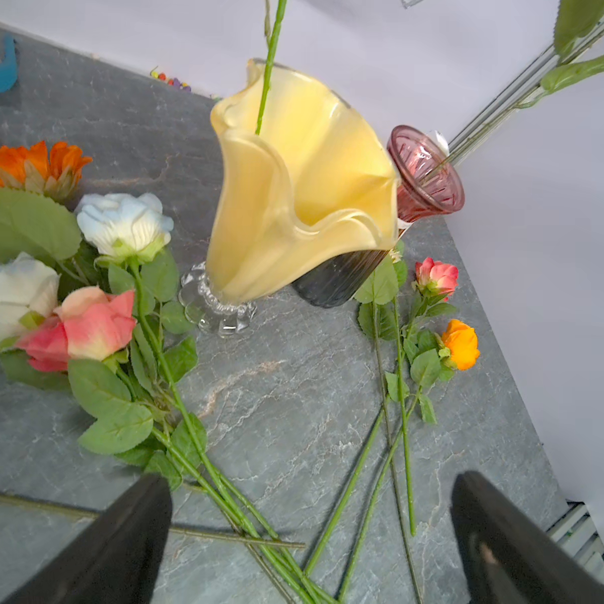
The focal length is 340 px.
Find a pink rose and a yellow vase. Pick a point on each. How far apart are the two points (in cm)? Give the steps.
Pink rose: at (88, 330), depth: about 26.1 cm
Yellow vase: at (306, 162), depth: about 29.3 cm
Gap in the image plane: about 21.4 cm
Depth gap = 29.3 - 26.1 = 3.2 cm
Distance = sqrt(gap in the image plane^2 + depth gap^2) = sqrt(21.4^2 + 3.2^2) = 21.6 cm
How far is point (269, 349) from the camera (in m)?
0.40
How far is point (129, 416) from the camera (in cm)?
27.7
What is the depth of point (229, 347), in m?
0.38
